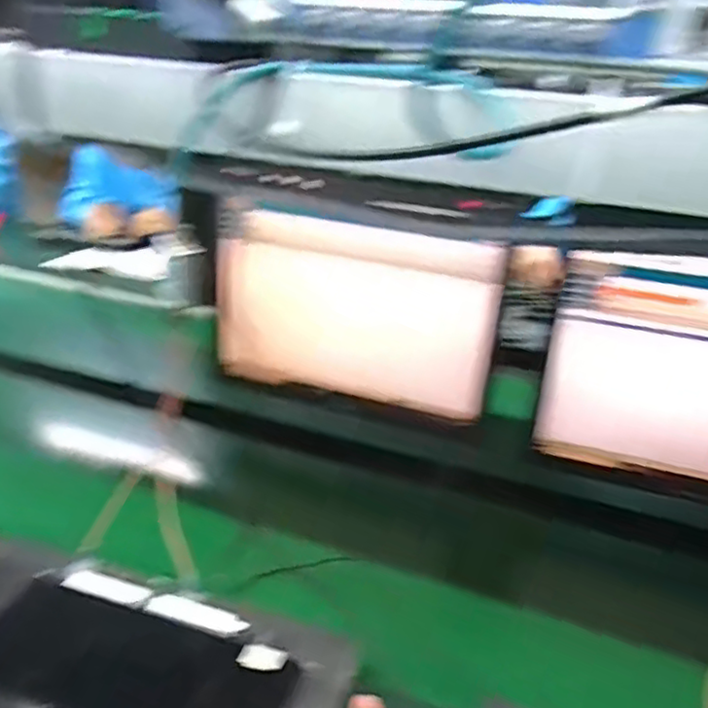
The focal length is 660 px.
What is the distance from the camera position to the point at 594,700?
0.721 meters

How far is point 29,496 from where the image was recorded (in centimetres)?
127.1

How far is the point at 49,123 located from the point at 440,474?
580 millimetres

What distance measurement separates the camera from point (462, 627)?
81.4cm

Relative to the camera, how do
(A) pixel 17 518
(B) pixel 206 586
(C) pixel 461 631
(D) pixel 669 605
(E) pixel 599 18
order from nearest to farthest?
1. (E) pixel 599 18
2. (B) pixel 206 586
3. (D) pixel 669 605
4. (C) pixel 461 631
5. (A) pixel 17 518

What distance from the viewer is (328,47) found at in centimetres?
38.4

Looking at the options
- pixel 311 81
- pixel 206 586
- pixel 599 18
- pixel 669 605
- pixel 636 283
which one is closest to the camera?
pixel 599 18

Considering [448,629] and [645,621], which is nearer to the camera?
[645,621]

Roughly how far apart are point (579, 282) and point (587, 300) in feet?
0.077

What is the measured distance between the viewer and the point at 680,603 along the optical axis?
70.6 cm

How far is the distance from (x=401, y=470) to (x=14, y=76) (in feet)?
1.965

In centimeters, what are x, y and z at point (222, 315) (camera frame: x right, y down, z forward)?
(-16.8, -4.9, 84.5)

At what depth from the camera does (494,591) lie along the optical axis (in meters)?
0.802

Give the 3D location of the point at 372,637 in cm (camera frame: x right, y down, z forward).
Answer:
(2.4, 36.3, 84.6)

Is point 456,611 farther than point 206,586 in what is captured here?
Yes

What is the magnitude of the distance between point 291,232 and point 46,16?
0.394 m

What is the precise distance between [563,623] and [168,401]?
87.0cm

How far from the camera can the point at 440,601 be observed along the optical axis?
0.830m

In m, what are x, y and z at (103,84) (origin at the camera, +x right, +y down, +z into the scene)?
(-0.158, -0.171, 0.419)

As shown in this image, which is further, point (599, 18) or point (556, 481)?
point (556, 481)

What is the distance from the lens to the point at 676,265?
0.600m

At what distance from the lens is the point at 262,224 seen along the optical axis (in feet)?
2.541
